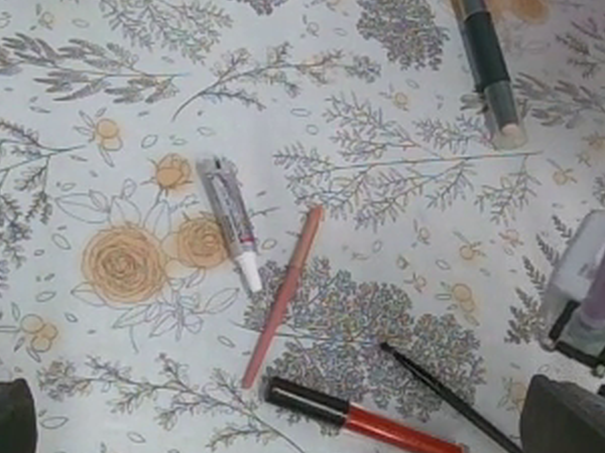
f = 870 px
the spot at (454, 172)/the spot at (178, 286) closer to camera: the spot at (178, 286)
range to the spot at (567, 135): 538 millimeters
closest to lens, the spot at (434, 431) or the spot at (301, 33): the spot at (434, 431)
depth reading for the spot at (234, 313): 417 millimeters
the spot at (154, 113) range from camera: 446 millimeters
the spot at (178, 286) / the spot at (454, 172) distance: 178 millimeters
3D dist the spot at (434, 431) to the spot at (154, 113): 214 millimeters
